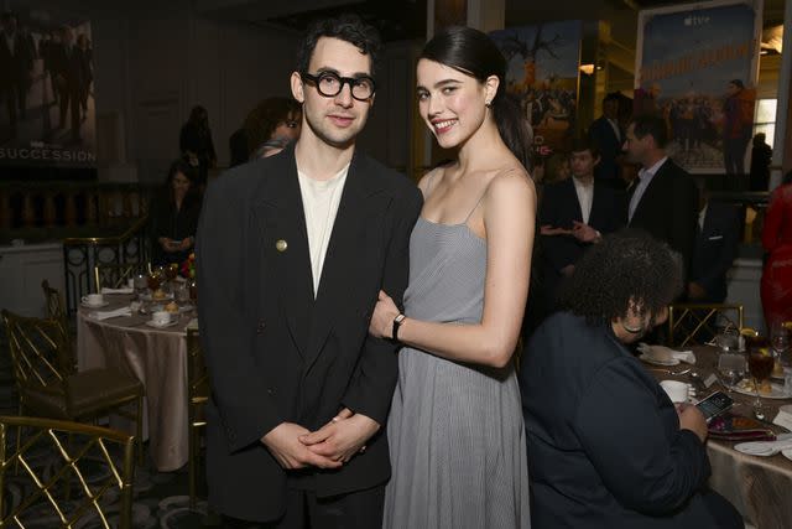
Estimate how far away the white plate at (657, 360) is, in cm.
253.5
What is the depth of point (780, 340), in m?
2.436
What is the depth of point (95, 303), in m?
3.619
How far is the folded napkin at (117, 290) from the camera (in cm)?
406.6
